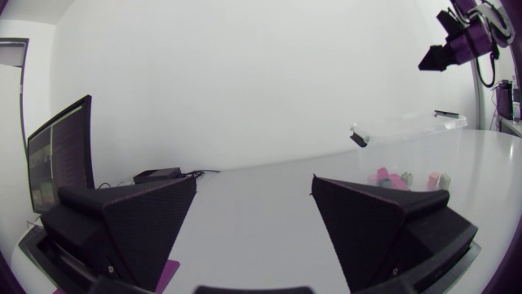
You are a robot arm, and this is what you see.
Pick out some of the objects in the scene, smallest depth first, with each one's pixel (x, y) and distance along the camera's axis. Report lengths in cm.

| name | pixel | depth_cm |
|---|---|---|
| purple flat object | [170, 268] | 25.7 |
| pink block | [400, 184] | 27.6 |
| pink block | [382, 173] | 28.0 |

